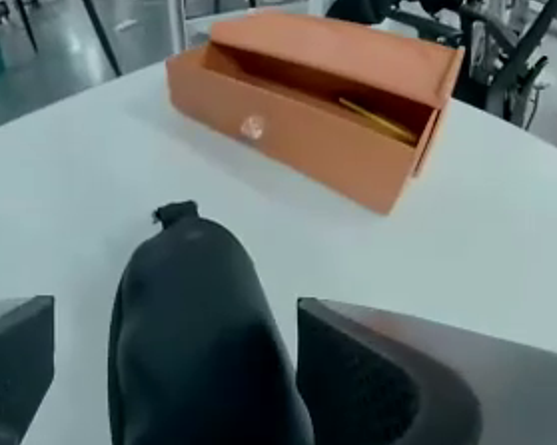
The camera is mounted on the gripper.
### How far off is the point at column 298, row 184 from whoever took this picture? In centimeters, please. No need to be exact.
Approx. 25 centimeters.

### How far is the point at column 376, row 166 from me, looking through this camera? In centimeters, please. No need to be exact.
Approx. 21 centimeters.

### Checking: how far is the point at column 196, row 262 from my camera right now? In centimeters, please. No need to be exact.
Approx. 14 centimeters.

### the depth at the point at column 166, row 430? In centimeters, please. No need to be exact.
Approx. 8 centimeters.

